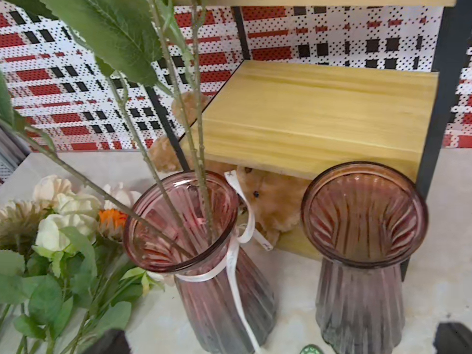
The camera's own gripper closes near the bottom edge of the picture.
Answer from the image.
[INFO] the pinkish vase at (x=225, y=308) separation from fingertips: 25 centimeters
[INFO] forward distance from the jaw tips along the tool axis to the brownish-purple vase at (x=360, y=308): 15 centimeters
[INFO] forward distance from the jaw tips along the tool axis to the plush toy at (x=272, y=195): 31 centimeters
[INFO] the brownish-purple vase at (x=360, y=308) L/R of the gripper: right
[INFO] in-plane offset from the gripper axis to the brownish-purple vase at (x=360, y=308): right by 7 centimeters, down by 16 centimeters
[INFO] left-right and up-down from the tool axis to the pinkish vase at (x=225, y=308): left by 6 centimeters, down by 17 centimeters
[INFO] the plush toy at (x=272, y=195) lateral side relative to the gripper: left
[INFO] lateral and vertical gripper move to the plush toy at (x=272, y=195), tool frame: left by 1 centimeter, down by 14 centimeters
